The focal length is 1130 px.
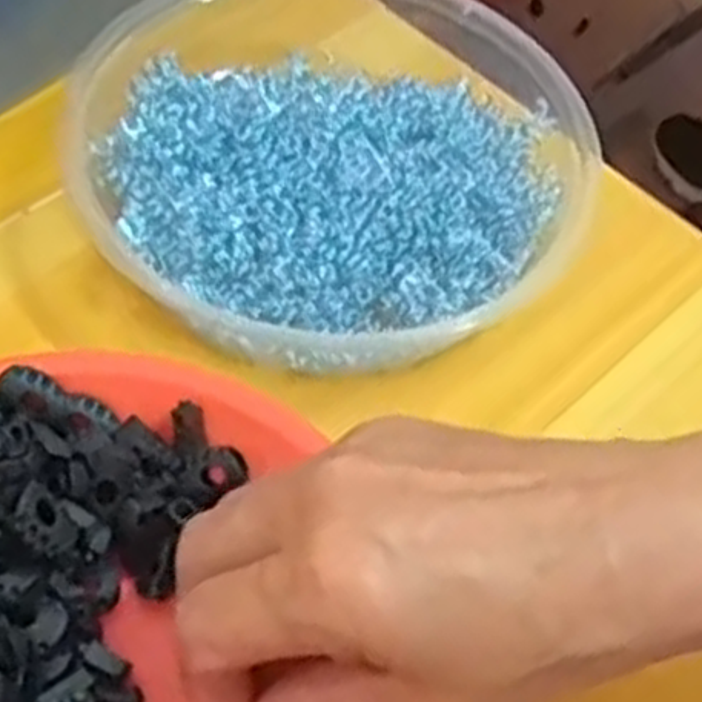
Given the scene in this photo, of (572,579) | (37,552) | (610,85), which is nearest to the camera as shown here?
(572,579)

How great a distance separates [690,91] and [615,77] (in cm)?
11.3

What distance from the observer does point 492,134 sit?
424mm

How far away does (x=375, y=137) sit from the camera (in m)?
0.42

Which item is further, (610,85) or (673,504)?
(610,85)

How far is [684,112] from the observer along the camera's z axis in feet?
4.16

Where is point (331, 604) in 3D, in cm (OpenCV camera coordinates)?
(-0.4, 5.6, 24.6)

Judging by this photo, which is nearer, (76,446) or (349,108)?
(76,446)

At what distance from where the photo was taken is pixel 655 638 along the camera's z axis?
250 mm

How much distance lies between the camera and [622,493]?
0.26m

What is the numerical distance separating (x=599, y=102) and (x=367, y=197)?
3.384 ft

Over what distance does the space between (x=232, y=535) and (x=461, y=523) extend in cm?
6.0

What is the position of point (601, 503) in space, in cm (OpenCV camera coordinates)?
(5.7, 3.5, 25.5)

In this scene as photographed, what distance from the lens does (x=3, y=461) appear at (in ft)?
1.01

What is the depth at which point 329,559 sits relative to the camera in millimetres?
248

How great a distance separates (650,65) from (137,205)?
3.382 ft

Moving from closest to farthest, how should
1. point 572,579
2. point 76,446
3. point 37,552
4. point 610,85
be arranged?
point 572,579, point 37,552, point 76,446, point 610,85

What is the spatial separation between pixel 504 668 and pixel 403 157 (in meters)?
0.22

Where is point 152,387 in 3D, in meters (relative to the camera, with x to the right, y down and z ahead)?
(-0.062, 0.012, 0.350)

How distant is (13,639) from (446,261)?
195 mm

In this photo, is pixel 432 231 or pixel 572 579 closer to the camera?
pixel 572 579

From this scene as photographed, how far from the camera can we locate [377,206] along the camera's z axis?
408mm

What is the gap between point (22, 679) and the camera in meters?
0.30
